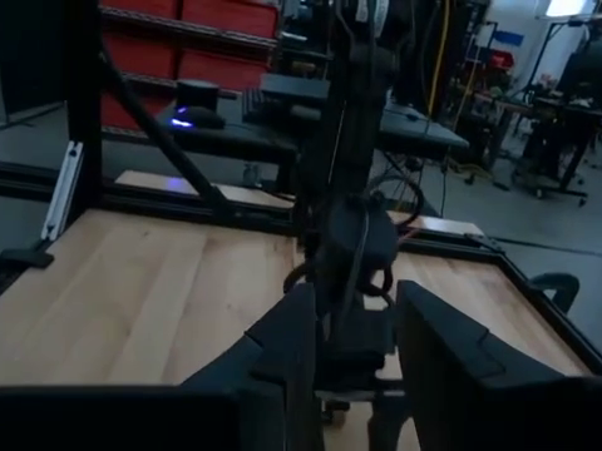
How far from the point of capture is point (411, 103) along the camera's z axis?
4.133 ft

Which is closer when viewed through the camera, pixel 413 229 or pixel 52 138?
pixel 413 229

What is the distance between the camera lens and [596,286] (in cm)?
259.3

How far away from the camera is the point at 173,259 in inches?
22.51

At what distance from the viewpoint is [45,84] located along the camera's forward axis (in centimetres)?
336.8

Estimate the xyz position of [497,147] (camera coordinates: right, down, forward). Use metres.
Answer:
(2.192, -0.875, 4.514)

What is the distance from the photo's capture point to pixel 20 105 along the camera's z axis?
128.70 inches

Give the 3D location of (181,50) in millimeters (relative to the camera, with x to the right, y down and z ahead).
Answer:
(-686, -1004, 2351)

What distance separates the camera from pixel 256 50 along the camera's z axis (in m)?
2.362

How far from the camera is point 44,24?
3180 millimetres

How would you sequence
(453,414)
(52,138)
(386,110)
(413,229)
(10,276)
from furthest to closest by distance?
(52,138) → (386,110) → (413,229) → (10,276) → (453,414)

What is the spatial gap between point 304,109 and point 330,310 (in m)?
0.801

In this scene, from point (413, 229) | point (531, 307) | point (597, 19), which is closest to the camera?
point (531, 307)

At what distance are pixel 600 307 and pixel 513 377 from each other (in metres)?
2.916

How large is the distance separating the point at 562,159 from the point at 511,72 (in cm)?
125.1

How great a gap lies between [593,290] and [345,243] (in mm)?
2895

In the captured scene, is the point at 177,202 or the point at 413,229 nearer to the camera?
the point at 177,202

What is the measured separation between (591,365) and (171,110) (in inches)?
38.42

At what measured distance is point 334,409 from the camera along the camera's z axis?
1.260 ft

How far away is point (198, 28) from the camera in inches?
89.29

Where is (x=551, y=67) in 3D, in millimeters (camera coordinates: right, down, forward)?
(2840, -1801, 4563)

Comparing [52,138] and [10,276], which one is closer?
[10,276]

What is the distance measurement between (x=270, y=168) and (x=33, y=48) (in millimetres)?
3211
